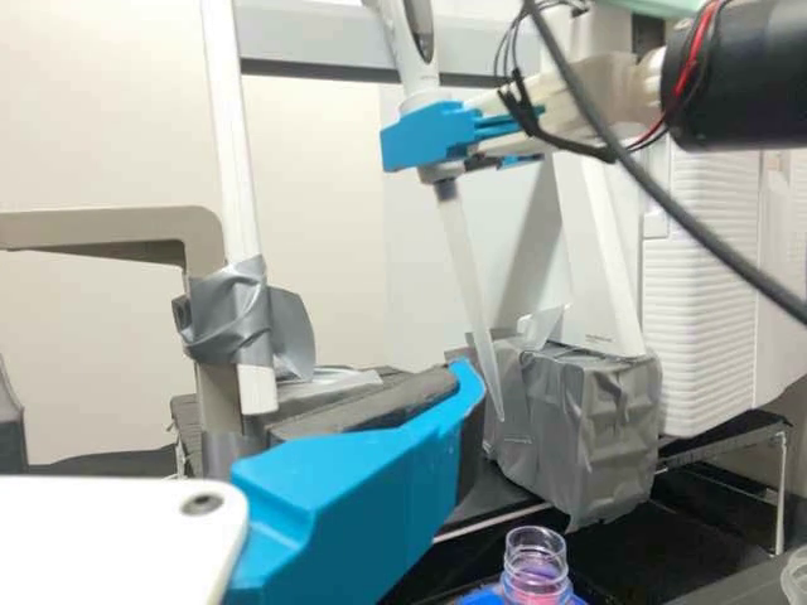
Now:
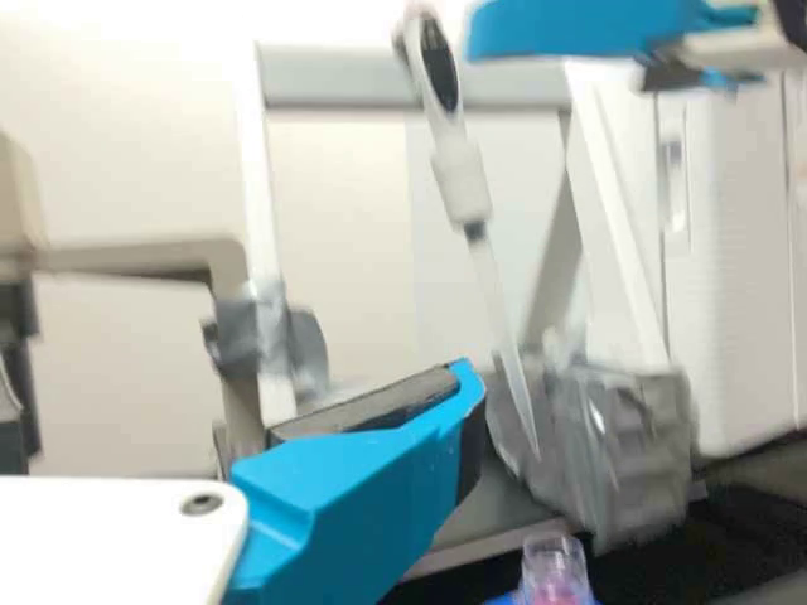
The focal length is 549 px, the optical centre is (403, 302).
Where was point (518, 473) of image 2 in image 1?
[490, 452]
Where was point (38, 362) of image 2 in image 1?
out of view
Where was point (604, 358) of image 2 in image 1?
[580, 340]
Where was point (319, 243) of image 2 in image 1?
[281, 209]
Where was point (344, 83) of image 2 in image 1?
[327, 44]
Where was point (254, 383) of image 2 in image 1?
[231, 369]
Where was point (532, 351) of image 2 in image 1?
[506, 330]
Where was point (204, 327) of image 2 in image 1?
[174, 304]
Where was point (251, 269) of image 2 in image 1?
[228, 243]
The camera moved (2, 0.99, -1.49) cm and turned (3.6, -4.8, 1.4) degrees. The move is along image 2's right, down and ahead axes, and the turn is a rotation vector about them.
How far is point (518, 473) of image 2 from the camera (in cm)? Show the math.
Match in image 1: (490, 452)
Lens distortion: small
Without the rotation = (490, 452) rotated by (-3.6, 4.8, -1.4) degrees = (544, 490)
Disparity in x = 544 - 518 = 26 px
Pixels from centre = 544 - 403 = 141 px
Depth = (focal length * move right - pixels from centre * move ahead) / disparity = (549 * 2 - 141 * (-1.49)) / 26 = (1098 - (-210.09)) / 26 = 1308.09 / 26 = 50.3 cm
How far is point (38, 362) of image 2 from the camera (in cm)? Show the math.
Match in image 1: out of view, so can't triangulate
Depth by eye: about 100.1 cm
